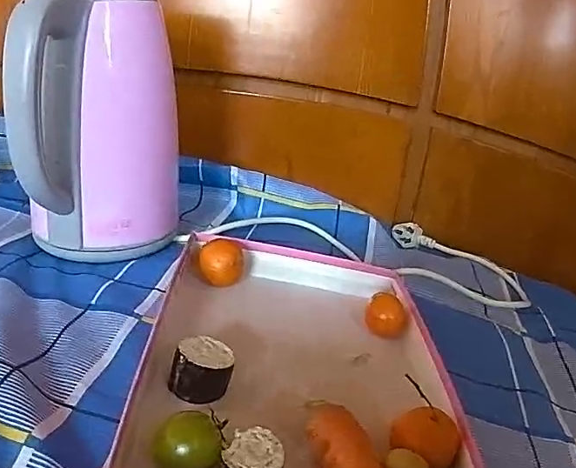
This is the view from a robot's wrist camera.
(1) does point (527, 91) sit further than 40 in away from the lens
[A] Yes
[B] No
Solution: B
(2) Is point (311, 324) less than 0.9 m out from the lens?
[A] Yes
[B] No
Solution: A
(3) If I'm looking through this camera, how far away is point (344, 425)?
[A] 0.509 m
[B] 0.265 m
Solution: B
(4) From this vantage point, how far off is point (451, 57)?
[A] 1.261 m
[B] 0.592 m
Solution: B
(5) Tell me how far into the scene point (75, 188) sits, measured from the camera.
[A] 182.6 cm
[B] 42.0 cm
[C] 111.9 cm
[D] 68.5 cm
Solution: B
